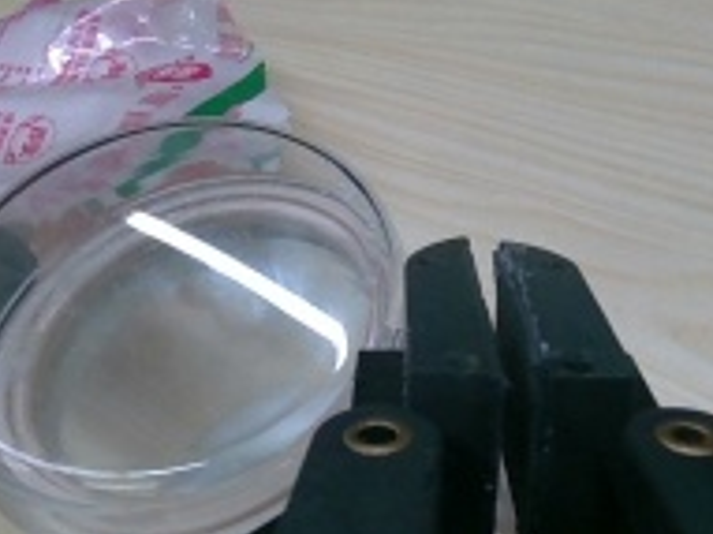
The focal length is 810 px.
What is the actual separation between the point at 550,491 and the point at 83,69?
0.263m

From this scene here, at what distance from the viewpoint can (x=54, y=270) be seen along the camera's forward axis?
5.74 inches

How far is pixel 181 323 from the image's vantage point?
13.8cm

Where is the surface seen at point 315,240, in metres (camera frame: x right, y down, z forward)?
(-0.007, -0.005, 0.145)

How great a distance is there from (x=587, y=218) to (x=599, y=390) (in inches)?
7.90

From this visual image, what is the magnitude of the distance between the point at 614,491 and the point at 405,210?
217 millimetres

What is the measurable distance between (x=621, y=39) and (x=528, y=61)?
40 mm

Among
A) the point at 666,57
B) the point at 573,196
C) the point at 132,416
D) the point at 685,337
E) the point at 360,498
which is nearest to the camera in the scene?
the point at 360,498

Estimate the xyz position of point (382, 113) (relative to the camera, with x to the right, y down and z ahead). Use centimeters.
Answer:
(1.1, -6.1, 32.5)

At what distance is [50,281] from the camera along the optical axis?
145mm

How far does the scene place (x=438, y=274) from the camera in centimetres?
9.9

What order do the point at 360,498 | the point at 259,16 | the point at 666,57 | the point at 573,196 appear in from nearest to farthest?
the point at 360,498 < the point at 573,196 < the point at 666,57 < the point at 259,16

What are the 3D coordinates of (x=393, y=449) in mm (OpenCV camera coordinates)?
(3, 16, 69)

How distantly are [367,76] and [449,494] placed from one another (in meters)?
0.286

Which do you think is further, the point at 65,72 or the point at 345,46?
the point at 345,46

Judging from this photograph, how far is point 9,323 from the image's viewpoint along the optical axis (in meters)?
0.138

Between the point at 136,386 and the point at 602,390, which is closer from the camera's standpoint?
the point at 602,390

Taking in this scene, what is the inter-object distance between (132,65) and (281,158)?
16.3 cm

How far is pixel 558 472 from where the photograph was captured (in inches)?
2.99

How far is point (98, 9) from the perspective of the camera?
30.1 centimetres

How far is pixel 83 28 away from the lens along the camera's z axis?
300 millimetres

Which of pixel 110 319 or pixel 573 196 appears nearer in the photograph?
pixel 110 319

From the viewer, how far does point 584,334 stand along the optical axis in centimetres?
8.2
